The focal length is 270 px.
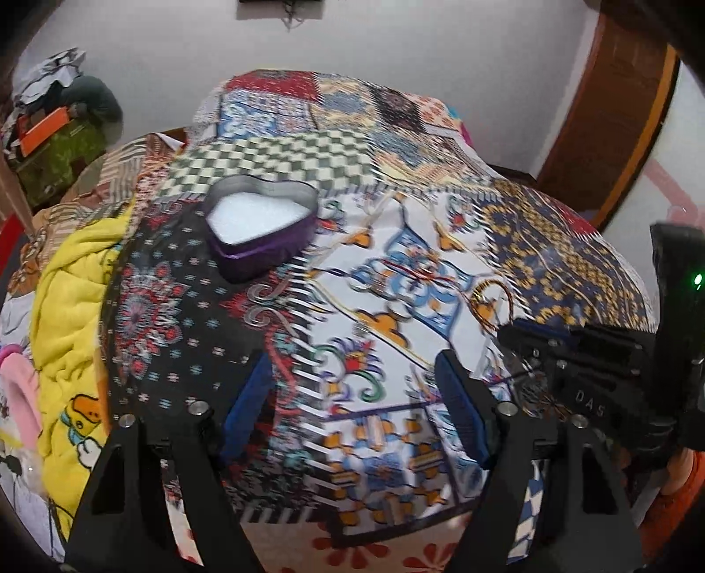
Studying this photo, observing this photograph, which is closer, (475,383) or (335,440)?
(475,383)

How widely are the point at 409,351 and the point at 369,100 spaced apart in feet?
2.198

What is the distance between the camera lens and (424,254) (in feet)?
0.785

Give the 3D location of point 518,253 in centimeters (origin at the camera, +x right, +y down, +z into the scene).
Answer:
(18.9, -3.5, 26.8)

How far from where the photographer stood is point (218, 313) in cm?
16.1

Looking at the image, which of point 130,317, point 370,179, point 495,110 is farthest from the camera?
point 495,110

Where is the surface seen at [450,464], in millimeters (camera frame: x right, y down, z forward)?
(52, 98, 117)

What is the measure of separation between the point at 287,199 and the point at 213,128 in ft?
1.134

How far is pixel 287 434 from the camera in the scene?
0.391 ft

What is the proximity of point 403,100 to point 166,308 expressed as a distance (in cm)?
77.5

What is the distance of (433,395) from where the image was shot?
0.149m

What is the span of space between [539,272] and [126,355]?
1.270 ft

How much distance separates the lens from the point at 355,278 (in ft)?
0.657

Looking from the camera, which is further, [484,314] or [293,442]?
[484,314]

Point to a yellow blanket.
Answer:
[74, 300]

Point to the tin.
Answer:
[264, 229]

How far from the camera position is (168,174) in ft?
0.776

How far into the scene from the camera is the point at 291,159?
0.266 m

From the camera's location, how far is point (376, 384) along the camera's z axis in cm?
14.8
